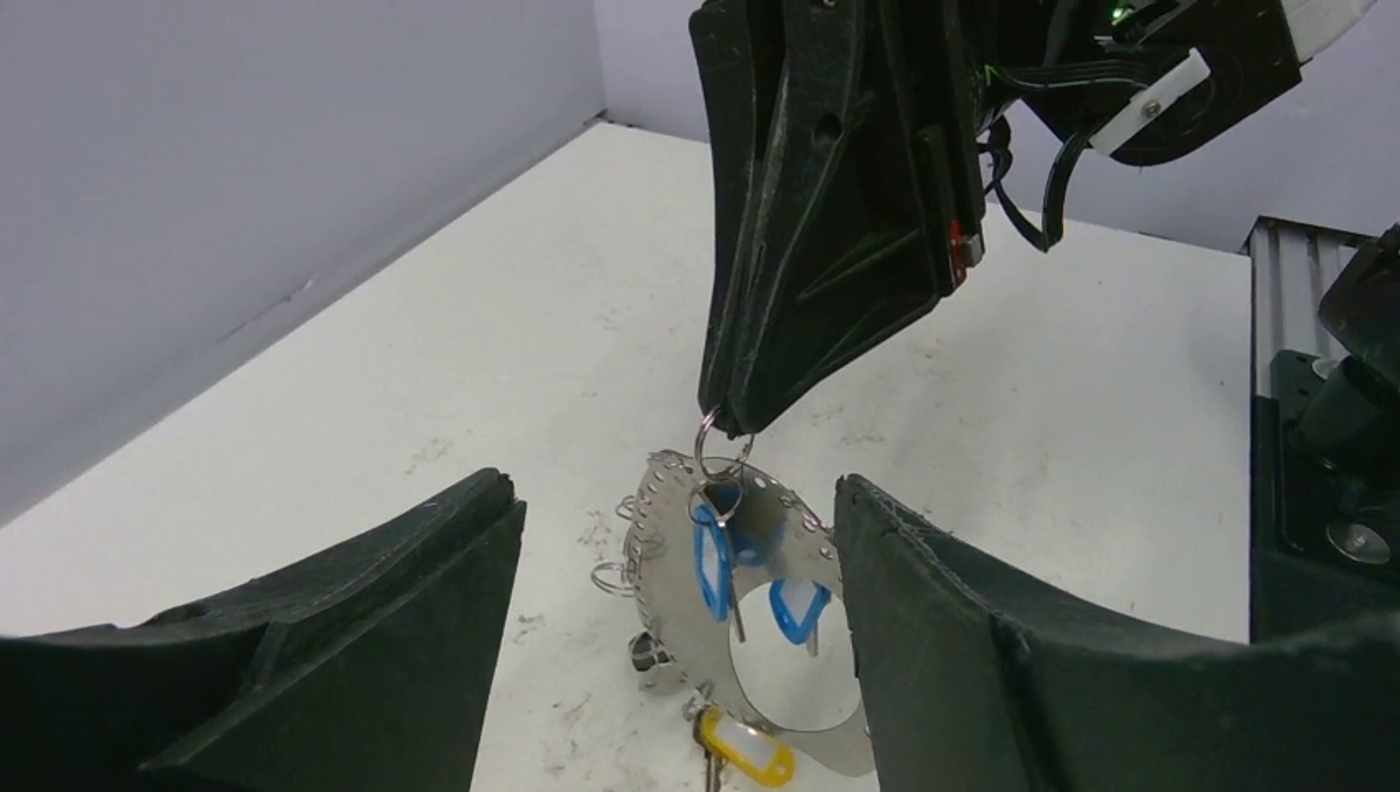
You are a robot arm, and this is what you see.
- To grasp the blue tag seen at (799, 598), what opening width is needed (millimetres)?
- 15 mm
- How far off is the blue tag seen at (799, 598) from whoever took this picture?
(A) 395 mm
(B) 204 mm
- (B)
